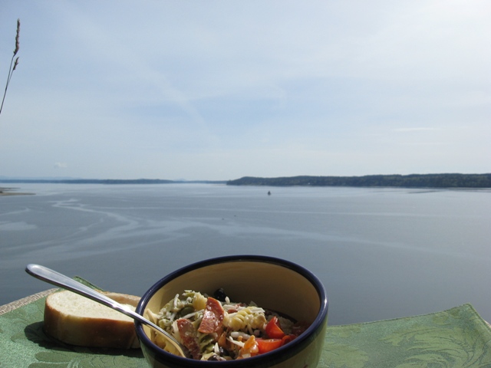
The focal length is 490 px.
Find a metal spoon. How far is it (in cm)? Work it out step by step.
Position in the image: (99, 299)
Edges: (27, 265), (189, 356)
Size in pixels = sqrt((189 - 27)**2 + (356 - 265)**2) = 186 px
Actual size ~ 13.4 cm
Depth = focal length * actual size / size in pixels = 490 * 13.4 / 186 = 35.3 cm
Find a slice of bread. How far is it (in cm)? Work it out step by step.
Position in the image: (90, 320)
Edges: (44, 313), (134, 329)
Size in pixels = sqrt((134 - 44)**2 + (329 - 313)**2) = 91 px
Actual size ~ 9.3 cm
Depth = focal length * actual size / size in pixels = 490 * 9.3 / 91 = 50.1 cm
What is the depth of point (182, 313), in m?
0.392
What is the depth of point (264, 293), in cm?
44.0
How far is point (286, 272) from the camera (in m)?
0.422
